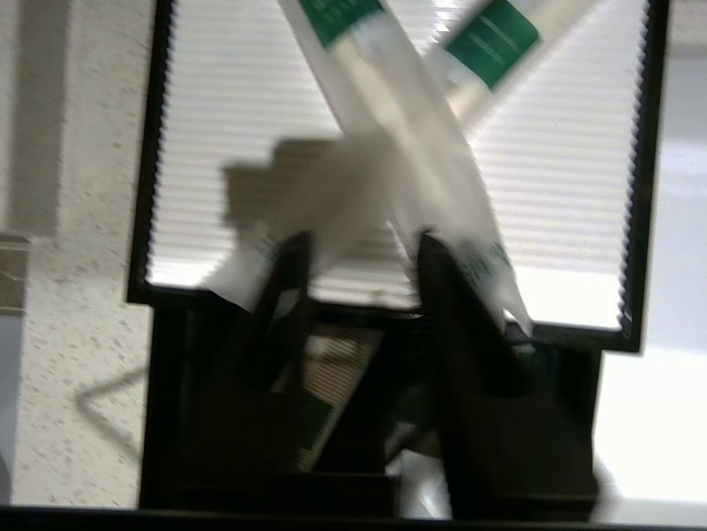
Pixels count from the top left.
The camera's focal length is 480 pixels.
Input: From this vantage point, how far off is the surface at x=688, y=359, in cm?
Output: 38.1 centimetres
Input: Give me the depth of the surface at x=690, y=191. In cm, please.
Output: 38.8 centimetres
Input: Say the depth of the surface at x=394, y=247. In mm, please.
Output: 199 millimetres
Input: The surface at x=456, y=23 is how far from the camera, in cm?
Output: 19.5 centimetres
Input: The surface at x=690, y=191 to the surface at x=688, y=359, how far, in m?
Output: 0.131 metres
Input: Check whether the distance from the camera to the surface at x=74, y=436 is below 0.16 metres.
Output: no
